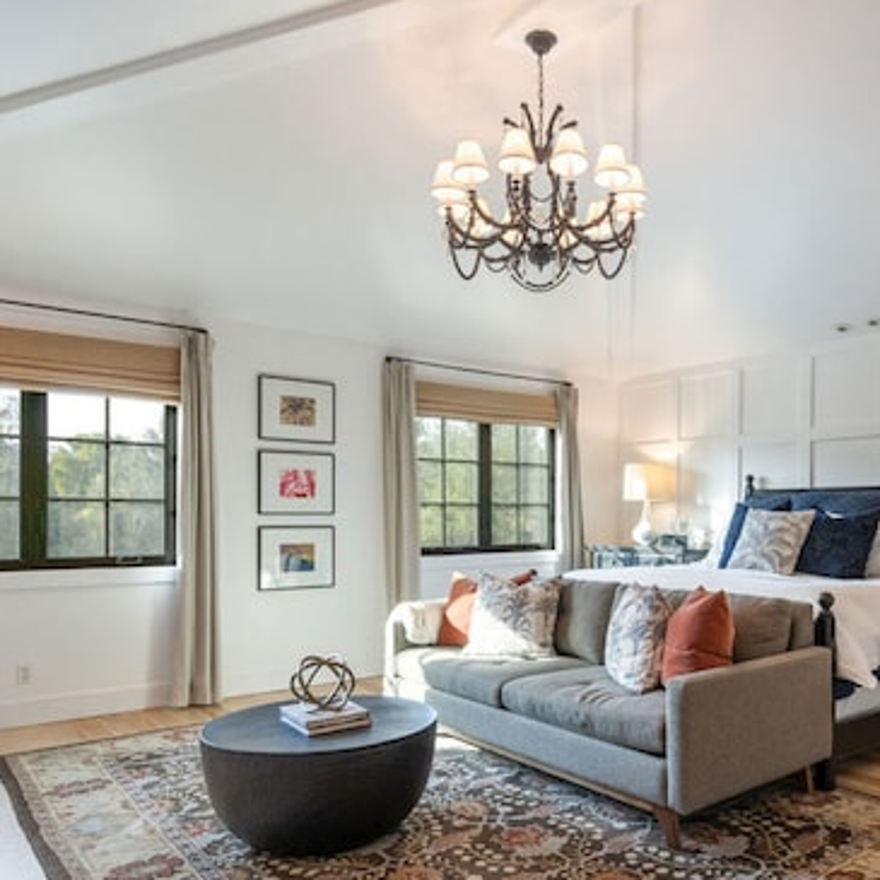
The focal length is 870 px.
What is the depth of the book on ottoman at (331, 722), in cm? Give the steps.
Endpoints: (279, 719), (371, 719)
Actual span: about 31.4 cm
Span in pixels = 371 - 279 = 92 px
Distance = focal length * actual span / span in pixels = 870 * 31.4 / 92 = 296.9 cm
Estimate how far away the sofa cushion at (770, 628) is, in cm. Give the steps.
Endpoints: (733, 628), (812, 628)
Actual span: about 31.0 cm
Span in pixels = 812 - 733 = 79 px
Distance = focal length * actual span / span in pixels = 870 * 31.0 / 79 = 341.4 cm
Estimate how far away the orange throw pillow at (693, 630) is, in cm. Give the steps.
Endpoints: (698, 588), (697, 672)
Actual span: about 31.5 cm
Span in pixels = sqrt((698 - 697)^2 + (672 - 588)^2) = 84 px
Distance = focal length * actual span / span in pixels = 870 * 31.5 / 84 = 326.2 cm
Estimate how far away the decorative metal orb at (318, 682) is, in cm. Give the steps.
Endpoints: (289, 682), (356, 682)
Actual span: about 24.0 cm
Span in pixels = 356 - 289 = 67 px
Distance = focal length * actual span / span in pixels = 870 * 24.0 / 67 = 311.6 cm
